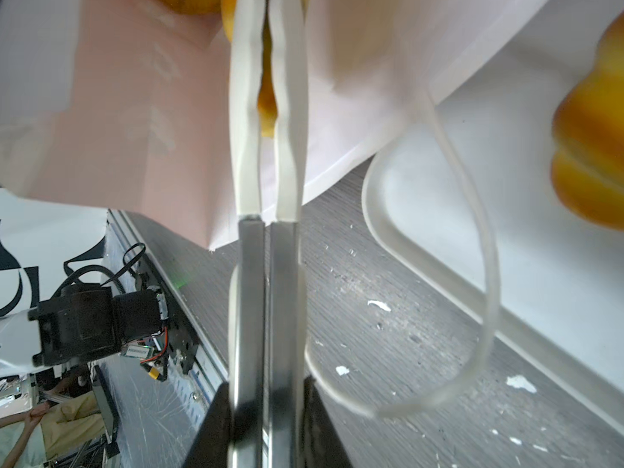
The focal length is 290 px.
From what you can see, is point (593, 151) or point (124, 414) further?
point (124, 414)

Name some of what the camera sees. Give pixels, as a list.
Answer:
- yellow croissant (267,106)

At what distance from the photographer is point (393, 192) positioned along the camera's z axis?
0.190 m

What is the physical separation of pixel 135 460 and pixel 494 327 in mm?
697

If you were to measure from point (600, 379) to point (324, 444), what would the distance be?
139 mm

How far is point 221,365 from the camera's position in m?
0.325

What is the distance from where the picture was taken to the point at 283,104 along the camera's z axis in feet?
0.242

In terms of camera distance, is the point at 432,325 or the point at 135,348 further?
the point at 135,348

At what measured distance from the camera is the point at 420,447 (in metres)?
0.193

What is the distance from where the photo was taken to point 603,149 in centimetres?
10.9

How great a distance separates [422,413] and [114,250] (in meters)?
0.612

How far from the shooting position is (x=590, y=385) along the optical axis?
0.466ft

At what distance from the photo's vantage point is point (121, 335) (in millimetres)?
341

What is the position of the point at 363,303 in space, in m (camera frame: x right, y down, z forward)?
(0.034, 0.046, 0.211)

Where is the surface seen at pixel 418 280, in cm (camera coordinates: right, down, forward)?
(6.2, 2.6, 18.7)

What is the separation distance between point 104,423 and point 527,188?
89.9cm

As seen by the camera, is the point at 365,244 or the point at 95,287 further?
the point at 95,287

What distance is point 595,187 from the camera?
4.65 inches
